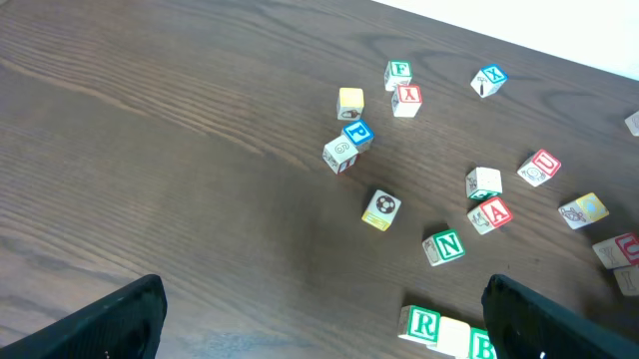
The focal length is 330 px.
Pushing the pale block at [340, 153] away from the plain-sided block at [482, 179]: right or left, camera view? Left.
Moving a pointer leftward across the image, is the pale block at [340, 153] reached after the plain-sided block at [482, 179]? Yes.
